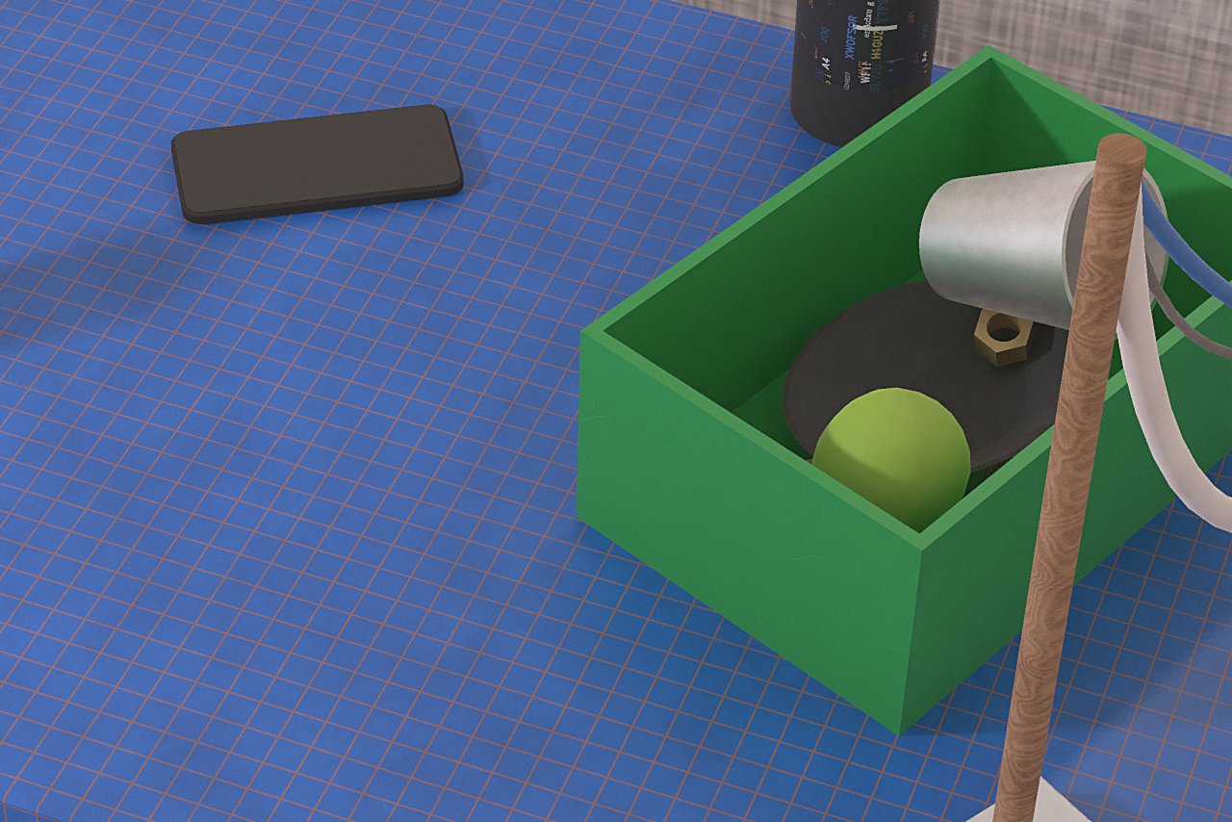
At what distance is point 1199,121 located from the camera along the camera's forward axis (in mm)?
2213

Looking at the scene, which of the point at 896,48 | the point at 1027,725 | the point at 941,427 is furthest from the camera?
the point at 896,48

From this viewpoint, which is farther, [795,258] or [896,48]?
[896,48]

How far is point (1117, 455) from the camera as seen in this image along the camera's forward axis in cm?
154.6

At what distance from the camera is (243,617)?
155.7 cm

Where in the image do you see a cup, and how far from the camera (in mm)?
(1017, 241), 1552 mm

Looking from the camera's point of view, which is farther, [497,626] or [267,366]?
[267,366]

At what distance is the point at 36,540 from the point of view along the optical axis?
159.0cm

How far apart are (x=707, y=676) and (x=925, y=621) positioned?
0.388 ft

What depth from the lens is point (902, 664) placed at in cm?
148.4

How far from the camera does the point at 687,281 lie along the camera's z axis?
5.133 ft

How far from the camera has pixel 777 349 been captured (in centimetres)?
166.5

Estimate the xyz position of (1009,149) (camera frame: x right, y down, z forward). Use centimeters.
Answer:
(20.0, -13.3, 170.9)

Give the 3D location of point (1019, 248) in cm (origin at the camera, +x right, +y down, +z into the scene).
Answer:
(18.7, -7.5, 155.1)

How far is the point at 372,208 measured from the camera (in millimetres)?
1773

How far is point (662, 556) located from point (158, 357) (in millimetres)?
290

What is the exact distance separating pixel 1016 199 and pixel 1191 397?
12.5 centimetres

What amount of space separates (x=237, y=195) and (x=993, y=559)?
1.606 feet
